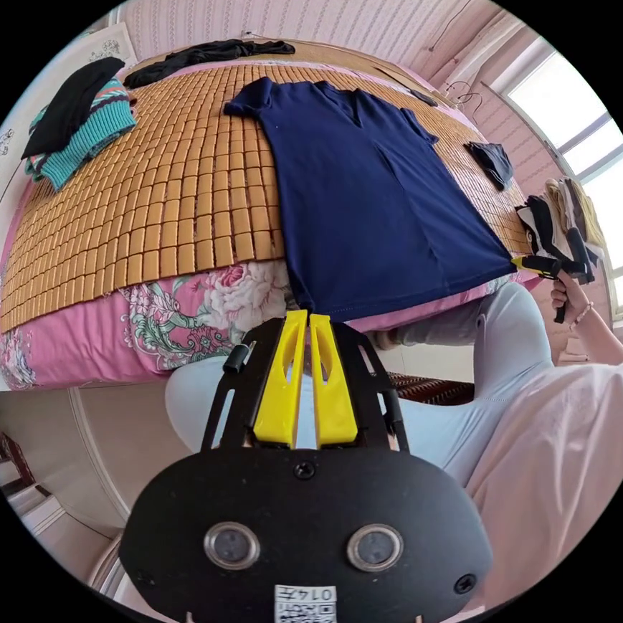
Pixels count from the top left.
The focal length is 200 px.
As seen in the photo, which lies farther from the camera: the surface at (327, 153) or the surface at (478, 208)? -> The surface at (478, 208)
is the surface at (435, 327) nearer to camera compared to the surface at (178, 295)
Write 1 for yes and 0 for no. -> 0
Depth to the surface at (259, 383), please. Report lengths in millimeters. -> 76 mm
